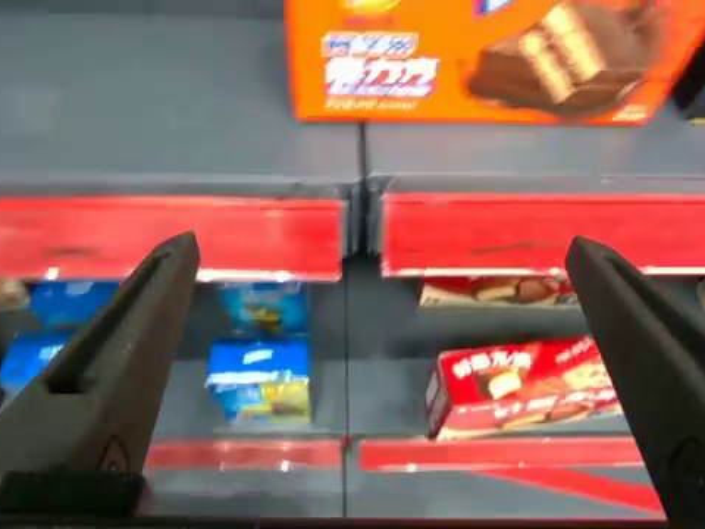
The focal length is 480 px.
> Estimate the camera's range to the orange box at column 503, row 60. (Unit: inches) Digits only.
8.3
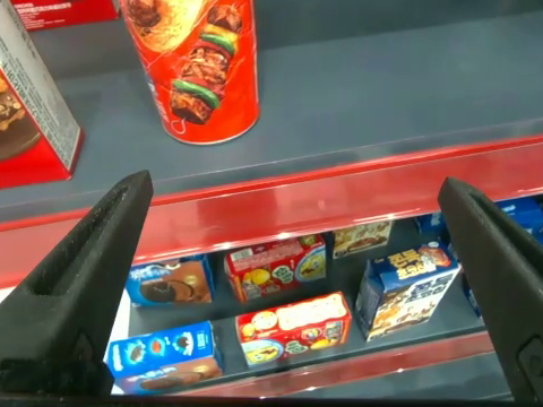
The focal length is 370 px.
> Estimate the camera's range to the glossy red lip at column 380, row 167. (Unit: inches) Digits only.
8.4
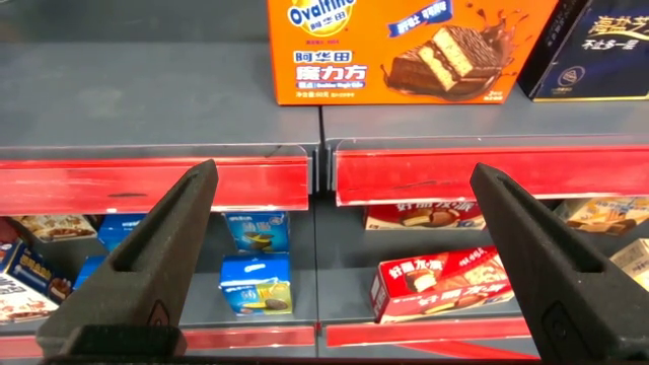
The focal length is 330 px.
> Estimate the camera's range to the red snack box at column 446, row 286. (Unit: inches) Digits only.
18.4
